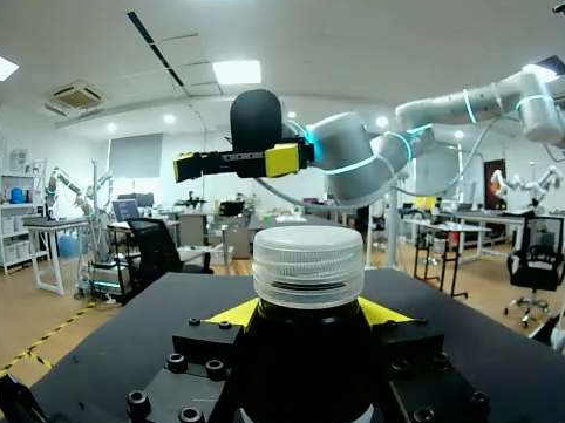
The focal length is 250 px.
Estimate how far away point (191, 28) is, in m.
1.63
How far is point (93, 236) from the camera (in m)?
1.86
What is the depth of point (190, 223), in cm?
344.1
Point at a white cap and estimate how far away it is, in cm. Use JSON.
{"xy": [308, 266], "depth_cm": 8.0}
